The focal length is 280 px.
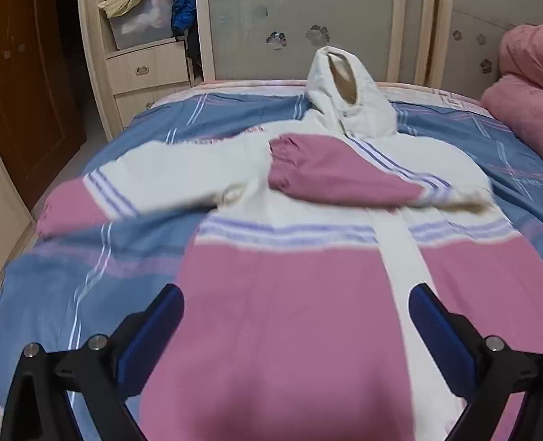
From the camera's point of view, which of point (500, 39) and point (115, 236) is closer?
point (115, 236)

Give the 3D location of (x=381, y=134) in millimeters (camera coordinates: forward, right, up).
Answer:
(546, 241, 187)

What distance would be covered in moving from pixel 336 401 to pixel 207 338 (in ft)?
0.436

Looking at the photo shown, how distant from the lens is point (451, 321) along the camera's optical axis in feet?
0.249

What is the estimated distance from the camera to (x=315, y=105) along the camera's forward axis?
0.596 metres

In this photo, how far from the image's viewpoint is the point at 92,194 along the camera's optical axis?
17.27 inches

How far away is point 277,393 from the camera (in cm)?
20.6

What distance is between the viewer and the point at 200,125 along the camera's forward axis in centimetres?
63.7

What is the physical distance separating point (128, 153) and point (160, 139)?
12.9 centimetres

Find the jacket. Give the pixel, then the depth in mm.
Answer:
(294, 303), 279 mm

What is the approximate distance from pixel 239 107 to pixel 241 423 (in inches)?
28.65

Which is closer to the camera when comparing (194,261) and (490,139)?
(194,261)

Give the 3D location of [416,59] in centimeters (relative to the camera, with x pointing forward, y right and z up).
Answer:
(91.5, 61.9, 70.0)

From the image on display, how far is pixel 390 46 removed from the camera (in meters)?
0.874

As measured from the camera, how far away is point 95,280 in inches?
12.39

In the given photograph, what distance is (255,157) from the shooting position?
0.462m

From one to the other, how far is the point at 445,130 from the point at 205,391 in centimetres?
79.6

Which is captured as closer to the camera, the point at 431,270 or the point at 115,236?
the point at 431,270
